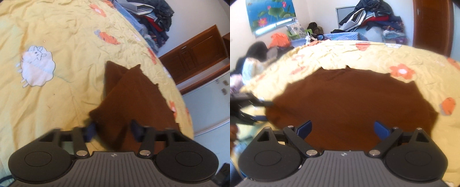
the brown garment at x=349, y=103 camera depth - 10.0 inches
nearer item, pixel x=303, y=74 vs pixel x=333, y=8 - pixel x=303, y=74
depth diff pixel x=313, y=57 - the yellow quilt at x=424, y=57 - 5.7 inches
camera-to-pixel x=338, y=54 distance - 19.8 inches
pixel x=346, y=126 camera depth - 8.2 inches
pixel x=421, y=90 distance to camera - 9.8 inches
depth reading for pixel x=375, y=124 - 4.7 inches
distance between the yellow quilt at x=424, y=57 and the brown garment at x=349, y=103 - 18.2 inches
